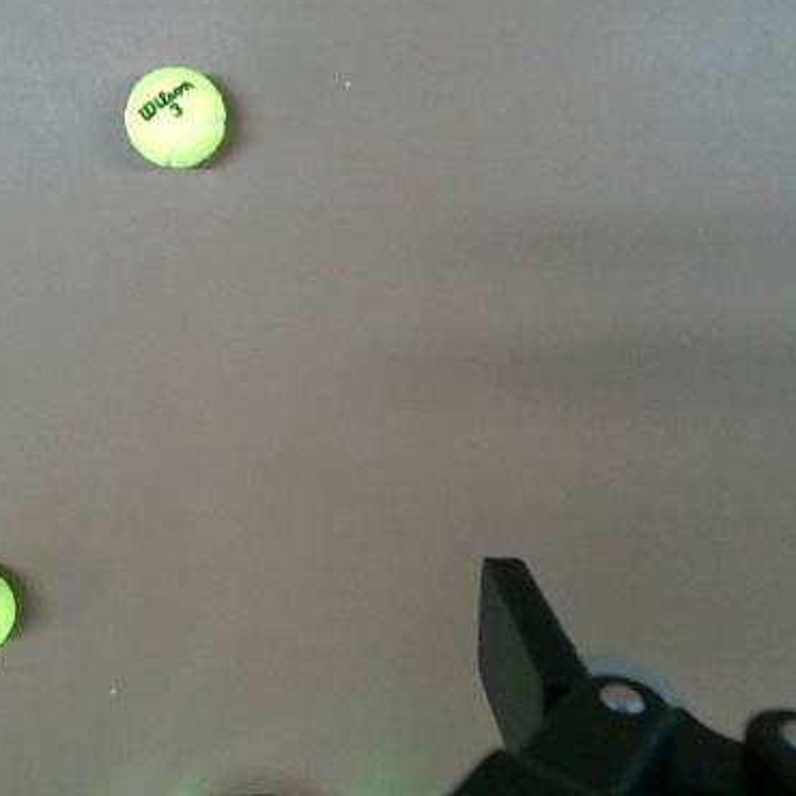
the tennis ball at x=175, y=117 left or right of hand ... left
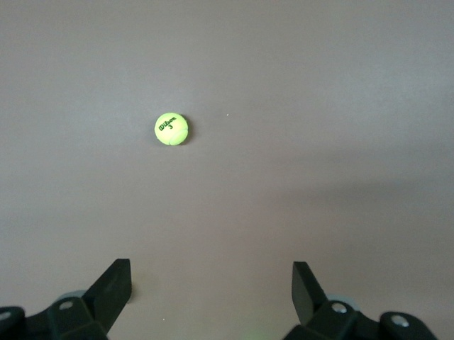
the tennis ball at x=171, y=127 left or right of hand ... left
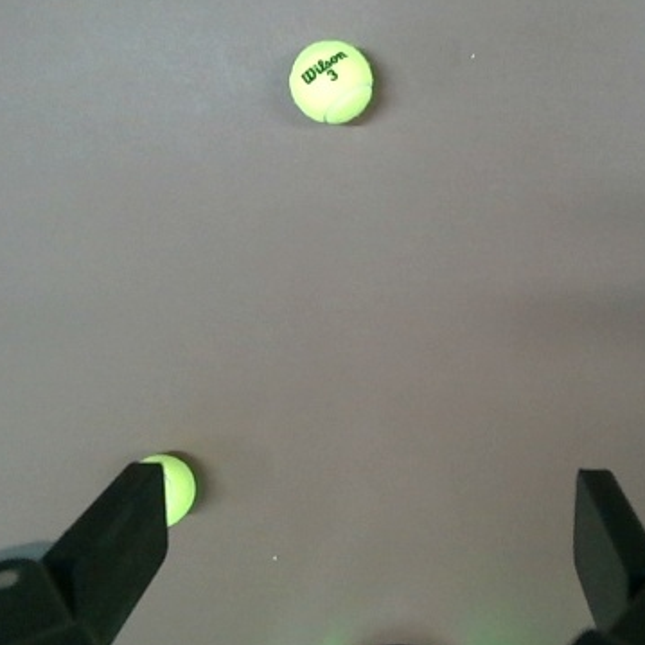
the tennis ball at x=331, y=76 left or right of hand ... left
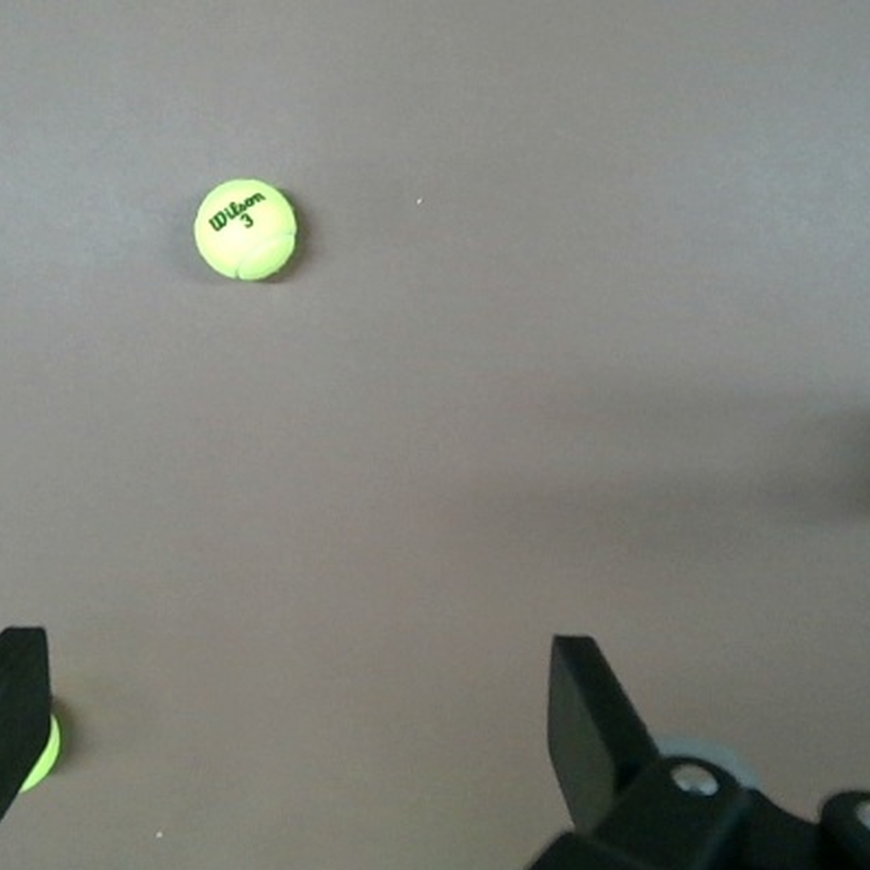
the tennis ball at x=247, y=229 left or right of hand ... left
